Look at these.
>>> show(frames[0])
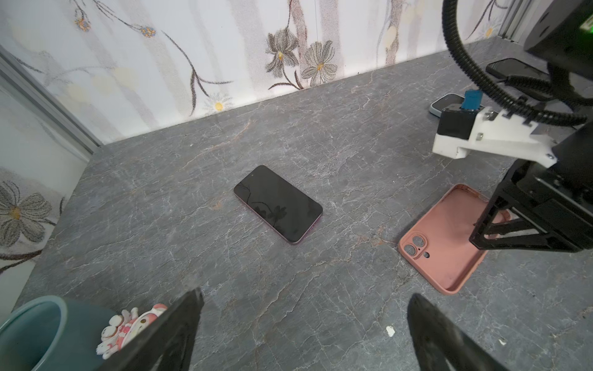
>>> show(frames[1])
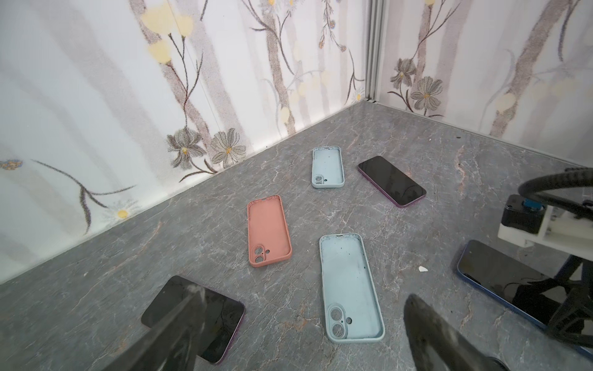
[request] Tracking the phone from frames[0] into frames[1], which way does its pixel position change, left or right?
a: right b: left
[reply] a
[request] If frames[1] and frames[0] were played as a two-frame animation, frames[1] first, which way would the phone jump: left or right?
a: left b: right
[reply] a
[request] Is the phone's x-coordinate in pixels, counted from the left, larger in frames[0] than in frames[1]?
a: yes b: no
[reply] b
